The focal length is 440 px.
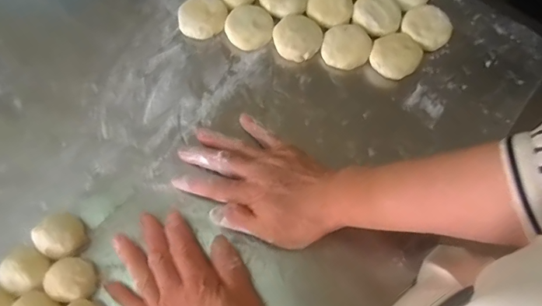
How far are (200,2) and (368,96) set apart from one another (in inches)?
9.06

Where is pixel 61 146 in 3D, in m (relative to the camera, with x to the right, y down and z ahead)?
(-0.233, -0.007, 0.483)

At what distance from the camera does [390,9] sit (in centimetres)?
52.9

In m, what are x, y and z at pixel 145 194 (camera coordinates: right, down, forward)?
(-0.134, 0.044, 0.466)

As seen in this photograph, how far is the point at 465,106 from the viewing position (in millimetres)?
510

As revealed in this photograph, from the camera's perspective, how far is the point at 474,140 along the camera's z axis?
496 mm

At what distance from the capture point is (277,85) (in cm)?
51.1

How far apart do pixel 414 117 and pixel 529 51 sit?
0.567 ft

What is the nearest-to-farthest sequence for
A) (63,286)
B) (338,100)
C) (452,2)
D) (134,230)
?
(63,286)
(134,230)
(338,100)
(452,2)

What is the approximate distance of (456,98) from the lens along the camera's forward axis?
20.14 inches

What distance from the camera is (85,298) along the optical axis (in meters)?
0.413

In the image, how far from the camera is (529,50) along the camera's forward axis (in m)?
0.537

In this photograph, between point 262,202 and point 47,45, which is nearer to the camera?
point 262,202

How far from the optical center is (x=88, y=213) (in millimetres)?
460

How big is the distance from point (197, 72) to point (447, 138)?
0.975 ft

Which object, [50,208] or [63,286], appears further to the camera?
[50,208]

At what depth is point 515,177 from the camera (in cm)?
31.4

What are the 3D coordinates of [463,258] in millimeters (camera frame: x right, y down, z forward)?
(171, 94, 395)

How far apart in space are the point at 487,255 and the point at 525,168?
3.78 inches

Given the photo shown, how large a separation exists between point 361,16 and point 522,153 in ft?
0.907

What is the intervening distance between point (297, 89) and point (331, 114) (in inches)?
2.00

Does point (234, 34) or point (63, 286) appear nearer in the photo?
point (63, 286)

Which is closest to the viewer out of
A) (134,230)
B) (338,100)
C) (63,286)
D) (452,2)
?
(63,286)
